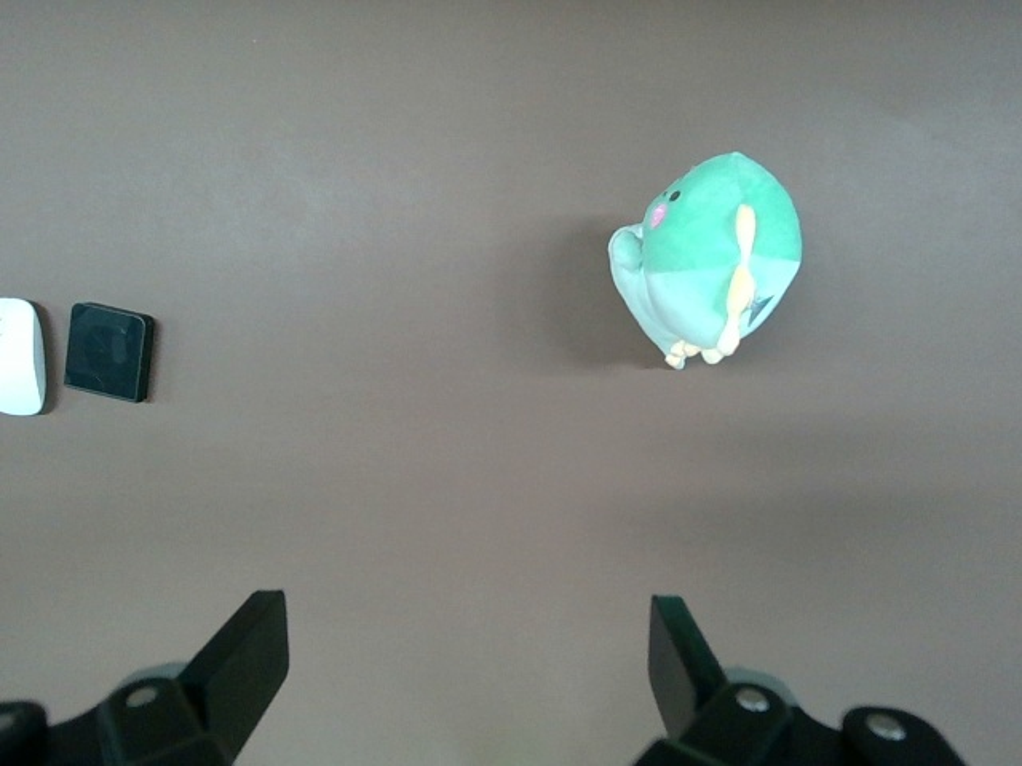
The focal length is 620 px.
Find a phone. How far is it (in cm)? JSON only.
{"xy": [109, 351], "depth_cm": 57.9}
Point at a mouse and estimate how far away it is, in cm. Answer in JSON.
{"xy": [18, 356], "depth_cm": 58.1}
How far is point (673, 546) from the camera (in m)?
0.601
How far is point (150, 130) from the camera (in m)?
0.561
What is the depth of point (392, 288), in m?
0.574
